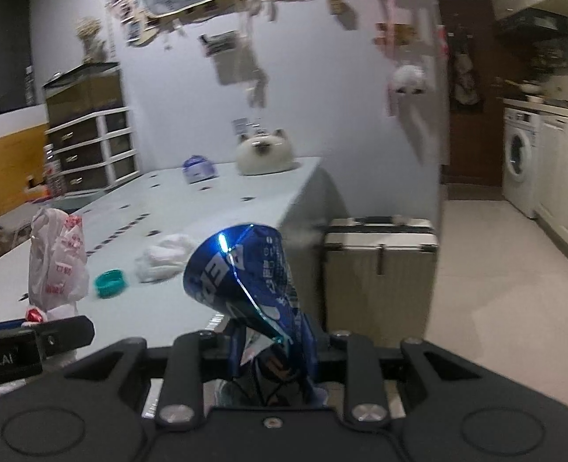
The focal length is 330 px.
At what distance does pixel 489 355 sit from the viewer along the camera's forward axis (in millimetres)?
1066

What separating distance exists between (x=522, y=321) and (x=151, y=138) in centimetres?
181.4

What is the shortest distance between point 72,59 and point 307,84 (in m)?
1.104

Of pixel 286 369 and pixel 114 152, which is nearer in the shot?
pixel 286 369

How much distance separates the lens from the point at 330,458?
0.044m

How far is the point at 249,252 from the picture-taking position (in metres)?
0.131

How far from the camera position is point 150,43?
1039mm

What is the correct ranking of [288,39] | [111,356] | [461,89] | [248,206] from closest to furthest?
[111,356], [248,206], [288,39], [461,89]

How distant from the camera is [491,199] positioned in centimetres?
256.1

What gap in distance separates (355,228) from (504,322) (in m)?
0.906

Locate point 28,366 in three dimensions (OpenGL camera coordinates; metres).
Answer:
(-0.106, -0.056, -0.097)

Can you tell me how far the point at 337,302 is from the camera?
3.347 feet

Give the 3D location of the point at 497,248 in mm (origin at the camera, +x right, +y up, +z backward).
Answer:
(1377, -105, -1795)

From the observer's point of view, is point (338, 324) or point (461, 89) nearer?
point (338, 324)

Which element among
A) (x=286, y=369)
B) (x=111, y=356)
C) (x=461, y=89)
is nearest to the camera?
(x=111, y=356)

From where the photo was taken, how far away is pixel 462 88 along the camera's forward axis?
8.278ft

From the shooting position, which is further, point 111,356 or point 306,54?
point 306,54

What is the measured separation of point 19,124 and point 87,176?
578 millimetres

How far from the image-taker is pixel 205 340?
0.319 feet

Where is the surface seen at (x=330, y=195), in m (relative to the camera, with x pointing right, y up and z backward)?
(0.161, 0.121, -1.118)

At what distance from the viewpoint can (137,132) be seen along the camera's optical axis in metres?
1.211

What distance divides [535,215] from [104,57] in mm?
2964

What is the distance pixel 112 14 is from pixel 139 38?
205 millimetres
